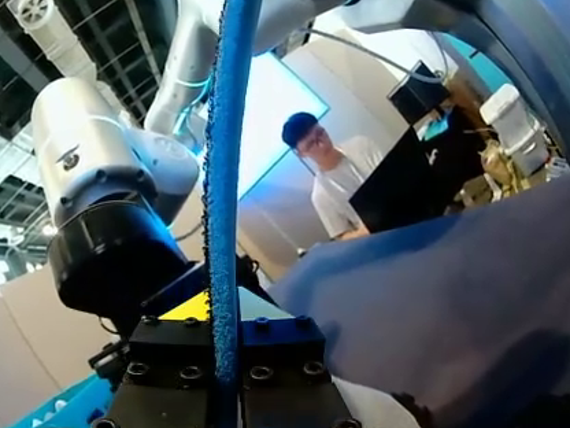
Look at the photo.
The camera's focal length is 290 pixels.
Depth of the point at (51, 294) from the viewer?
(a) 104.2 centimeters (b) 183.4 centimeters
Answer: b
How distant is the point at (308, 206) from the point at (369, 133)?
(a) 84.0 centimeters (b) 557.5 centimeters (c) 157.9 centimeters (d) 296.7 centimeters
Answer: a
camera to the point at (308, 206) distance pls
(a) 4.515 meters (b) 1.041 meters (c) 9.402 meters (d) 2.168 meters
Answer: d
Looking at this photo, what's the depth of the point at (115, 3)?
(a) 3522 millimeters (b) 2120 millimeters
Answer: a
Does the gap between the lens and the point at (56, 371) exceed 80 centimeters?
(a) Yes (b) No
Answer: a
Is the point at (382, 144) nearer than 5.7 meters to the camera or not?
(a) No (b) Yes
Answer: b
